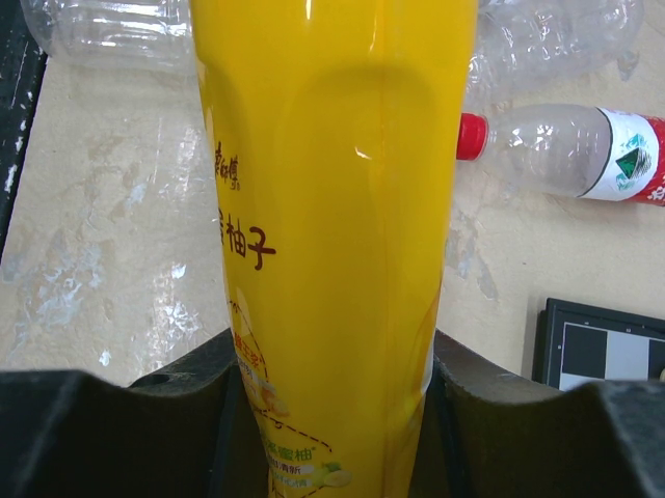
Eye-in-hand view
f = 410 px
In this picture, how far from the camera is the surface at (628, 228), in millimeters?
Answer: Its depth is about 335 millimetres.
In this picture, how far from the camera is the surface at (629, 63), in millimeters?
Answer: Roughly 358 millimetres from the viewpoint.
Kindly provide the distance between the surface at (429, 160) and the surface at (197, 229). Answer in millimeters.
Answer: That's roughly 243 millimetres.
camera to the surface at (69, 352) distance pls
Answer in millimeters.
Answer: About 254 millimetres from the camera.
How far is the surface at (629, 63) away from the surface at (69, 352), in millimeters?
Answer: 497 millimetres or so.
